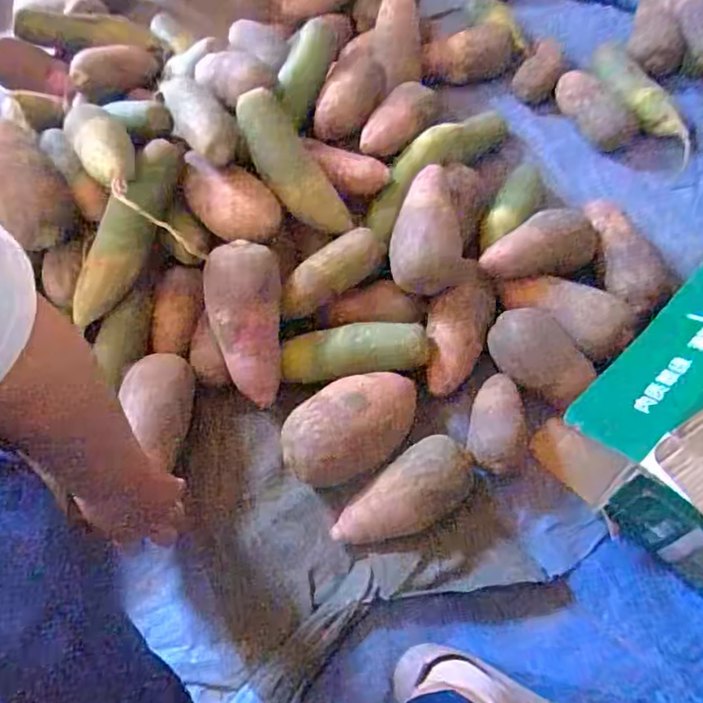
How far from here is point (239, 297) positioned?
2.052 feet

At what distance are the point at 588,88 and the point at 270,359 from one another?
571 millimetres

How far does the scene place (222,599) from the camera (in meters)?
0.604

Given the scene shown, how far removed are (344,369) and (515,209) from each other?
0.969ft

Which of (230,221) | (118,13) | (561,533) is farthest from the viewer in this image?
(118,13)

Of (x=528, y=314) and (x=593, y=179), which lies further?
(x=593, y=179)

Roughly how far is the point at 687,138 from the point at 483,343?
1.388ft

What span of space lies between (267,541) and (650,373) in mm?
418

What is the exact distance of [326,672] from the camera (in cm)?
56.2

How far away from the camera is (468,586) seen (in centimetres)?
57.8

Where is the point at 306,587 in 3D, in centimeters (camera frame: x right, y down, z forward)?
(-4.5, 23.8, 60.2)

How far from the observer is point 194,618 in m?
0.597

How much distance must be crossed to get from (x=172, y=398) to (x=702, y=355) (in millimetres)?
537

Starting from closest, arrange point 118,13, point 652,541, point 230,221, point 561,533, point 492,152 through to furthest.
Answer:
point 652,541, point 561,533, point 230,221, point 492,152, point 118,13

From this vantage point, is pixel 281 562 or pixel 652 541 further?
pixel 281 562

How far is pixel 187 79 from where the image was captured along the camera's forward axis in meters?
0.743

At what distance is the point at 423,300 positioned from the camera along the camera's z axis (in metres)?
0.673

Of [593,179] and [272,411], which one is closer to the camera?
[272,411]

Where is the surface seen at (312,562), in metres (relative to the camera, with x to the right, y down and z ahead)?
(-0.039, 0.215, 0.611)

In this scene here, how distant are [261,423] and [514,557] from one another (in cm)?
30.0

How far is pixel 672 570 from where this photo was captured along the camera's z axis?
0.575 metres

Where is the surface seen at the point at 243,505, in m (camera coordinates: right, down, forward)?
(-0.117, 0.166, 0.645)

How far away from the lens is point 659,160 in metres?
0.777
